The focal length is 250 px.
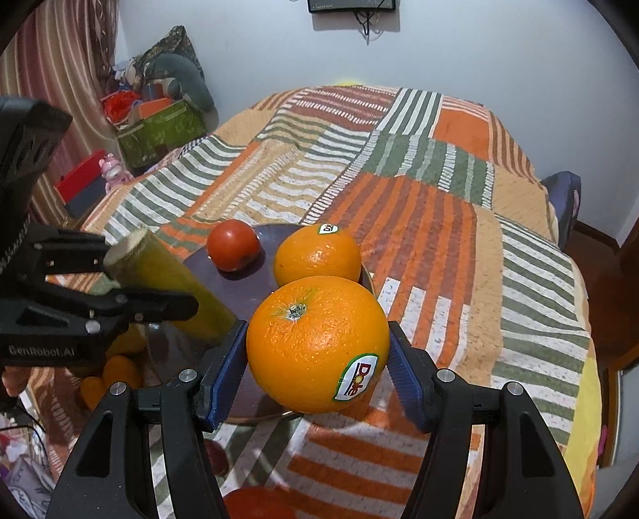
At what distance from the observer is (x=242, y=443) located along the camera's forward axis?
0.127 meters

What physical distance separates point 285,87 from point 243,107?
317 mm

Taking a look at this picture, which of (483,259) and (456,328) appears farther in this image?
(483,259)

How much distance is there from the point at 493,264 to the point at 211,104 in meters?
1.641

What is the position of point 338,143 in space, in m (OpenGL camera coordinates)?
(0.033, 0.197, -0.396)

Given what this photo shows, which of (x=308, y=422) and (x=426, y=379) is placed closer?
(x=426, y=379)

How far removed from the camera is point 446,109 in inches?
17.18

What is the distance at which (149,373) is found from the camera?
0.526 feet

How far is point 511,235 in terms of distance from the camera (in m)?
0.231

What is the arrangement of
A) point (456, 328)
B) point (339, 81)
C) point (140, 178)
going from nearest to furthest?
1. point (456, 328)
2. point (140, 178)
3. point (339, 81)

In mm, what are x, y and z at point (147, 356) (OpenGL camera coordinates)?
(-150, -84, -171)

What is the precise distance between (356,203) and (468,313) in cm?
17.5

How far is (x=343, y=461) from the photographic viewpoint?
4.64 inches

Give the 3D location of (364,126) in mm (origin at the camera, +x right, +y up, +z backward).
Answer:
(83, 246, -417)

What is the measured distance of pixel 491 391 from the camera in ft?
0.206

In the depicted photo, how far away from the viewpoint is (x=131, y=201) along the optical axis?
12.48 inches

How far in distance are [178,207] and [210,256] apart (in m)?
0.179

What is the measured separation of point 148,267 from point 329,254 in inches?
4.43

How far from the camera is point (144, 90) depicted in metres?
0.995

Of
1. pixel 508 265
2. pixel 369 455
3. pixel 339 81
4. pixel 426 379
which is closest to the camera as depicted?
pixel 426 379

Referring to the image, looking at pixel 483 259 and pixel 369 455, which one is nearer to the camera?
pixel 369 455

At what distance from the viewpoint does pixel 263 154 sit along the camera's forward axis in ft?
1.224

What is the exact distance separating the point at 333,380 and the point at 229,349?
41 mm
